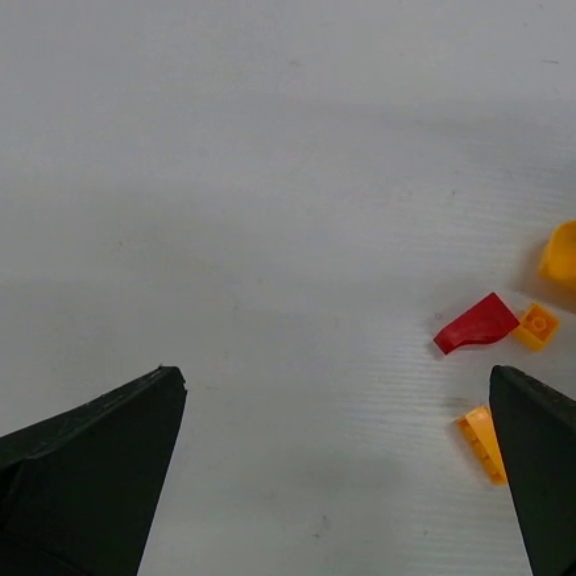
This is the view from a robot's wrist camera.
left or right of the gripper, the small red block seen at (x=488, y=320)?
Right.
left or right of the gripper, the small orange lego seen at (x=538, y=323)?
Right.
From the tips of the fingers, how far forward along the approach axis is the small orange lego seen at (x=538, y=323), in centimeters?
Approximately 6.7 cm.
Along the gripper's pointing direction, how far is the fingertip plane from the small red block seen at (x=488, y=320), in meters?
Approximately 0.063 m.
